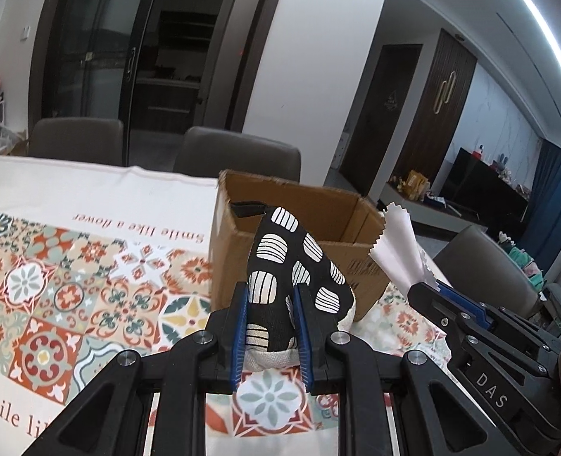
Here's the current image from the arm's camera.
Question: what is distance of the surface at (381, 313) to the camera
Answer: Approximately 40.4 cm

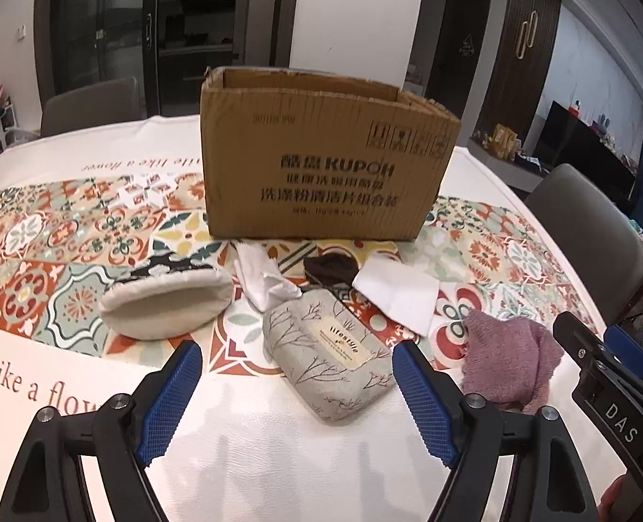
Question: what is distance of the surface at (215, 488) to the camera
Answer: Approximately 12.7 cm

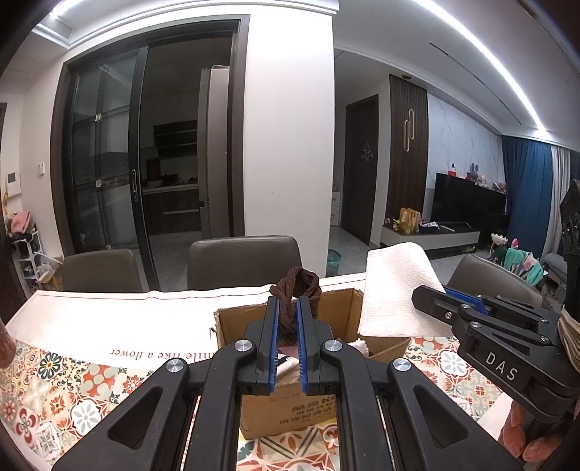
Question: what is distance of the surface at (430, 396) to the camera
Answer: Approximately 4.6 cm

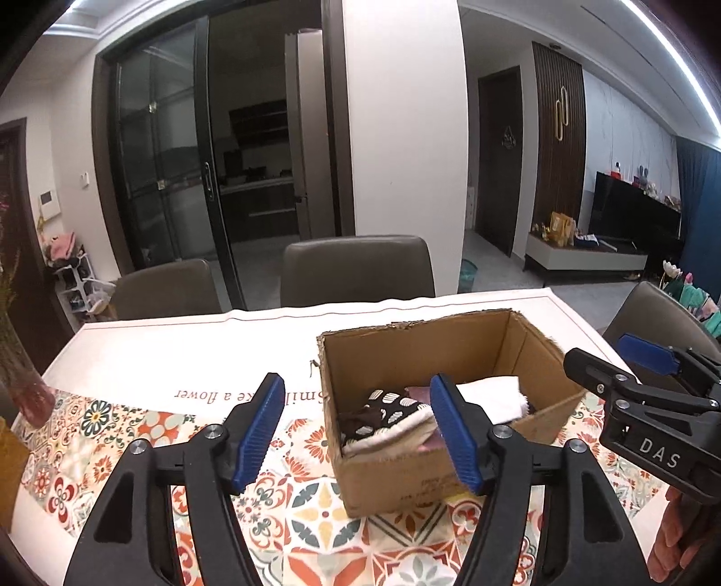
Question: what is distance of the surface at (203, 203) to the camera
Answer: Approximately 130.8 cm

